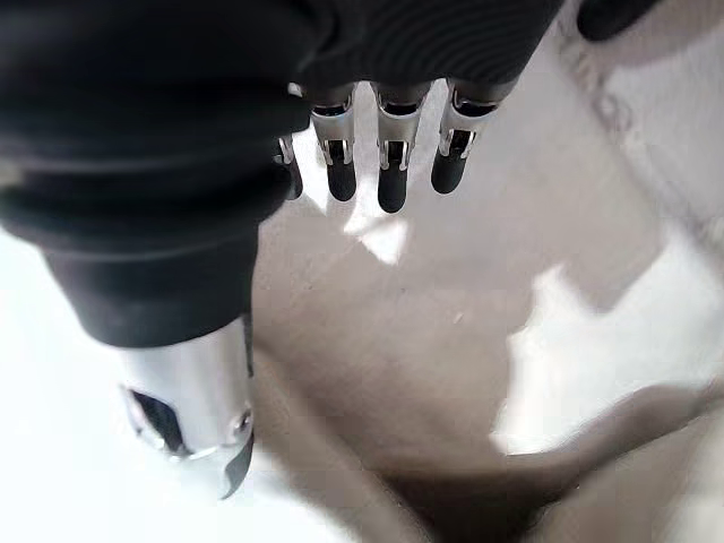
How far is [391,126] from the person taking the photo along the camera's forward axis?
0.159 meters

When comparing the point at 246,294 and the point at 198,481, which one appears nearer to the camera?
the point at 246,294

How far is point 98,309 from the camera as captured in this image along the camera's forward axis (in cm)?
8.4

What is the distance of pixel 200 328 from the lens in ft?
0.316

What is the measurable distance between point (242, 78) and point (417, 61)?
4.4cm

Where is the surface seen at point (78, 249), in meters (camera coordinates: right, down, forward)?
(-0.052, -0.008, 0.070)

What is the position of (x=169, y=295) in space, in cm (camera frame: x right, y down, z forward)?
(-4.2, 0.2, 8.4)

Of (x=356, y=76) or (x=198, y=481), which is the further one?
(x=198, y=481)

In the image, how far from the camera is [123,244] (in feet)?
0.232

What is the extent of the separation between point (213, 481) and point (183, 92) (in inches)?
6.77

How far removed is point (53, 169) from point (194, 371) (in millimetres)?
64

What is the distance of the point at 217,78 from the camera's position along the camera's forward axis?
0.204 feet

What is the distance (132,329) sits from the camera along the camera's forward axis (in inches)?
3.52

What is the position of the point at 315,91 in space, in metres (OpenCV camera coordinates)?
(-0.014, -0.094, 0.170)

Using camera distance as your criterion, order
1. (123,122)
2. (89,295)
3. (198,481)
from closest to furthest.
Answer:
1. (123,122)
2. (89,295)
3. (198,481)

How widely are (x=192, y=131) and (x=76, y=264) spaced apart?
3.9 cm

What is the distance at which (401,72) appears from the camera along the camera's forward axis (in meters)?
0.088

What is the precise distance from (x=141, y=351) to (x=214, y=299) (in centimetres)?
2.5

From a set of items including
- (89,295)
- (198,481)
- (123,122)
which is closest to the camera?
(123,122)

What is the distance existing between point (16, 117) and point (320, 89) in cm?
14.0

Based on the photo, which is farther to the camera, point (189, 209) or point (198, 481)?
point (198, 481)

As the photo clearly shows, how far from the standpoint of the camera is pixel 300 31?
2.63 inches

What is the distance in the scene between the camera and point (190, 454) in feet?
0.514
